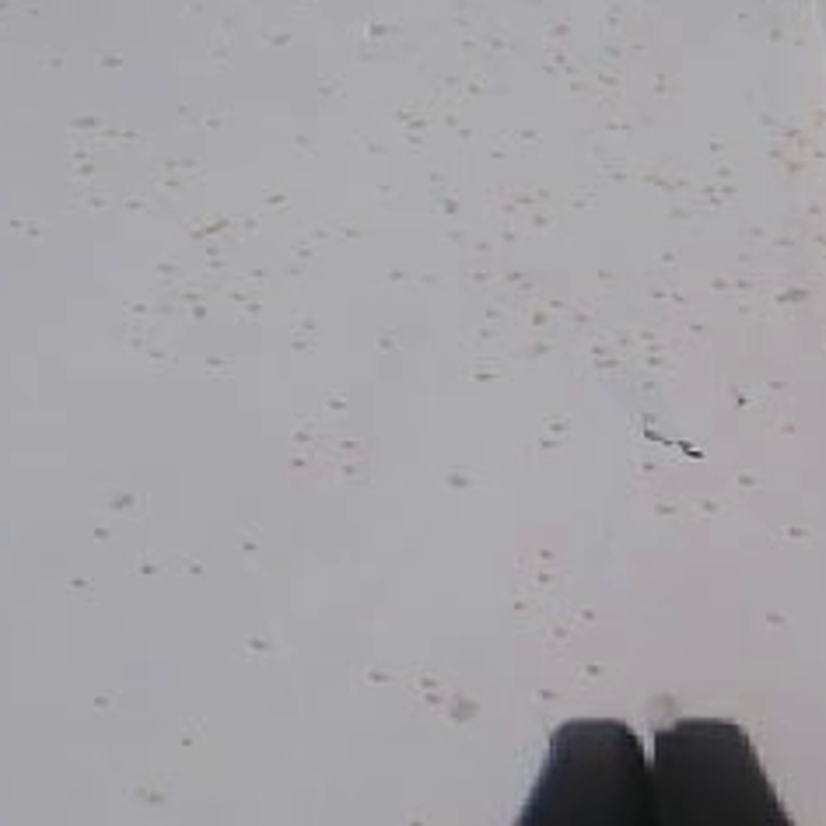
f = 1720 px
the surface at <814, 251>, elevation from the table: 0 mm
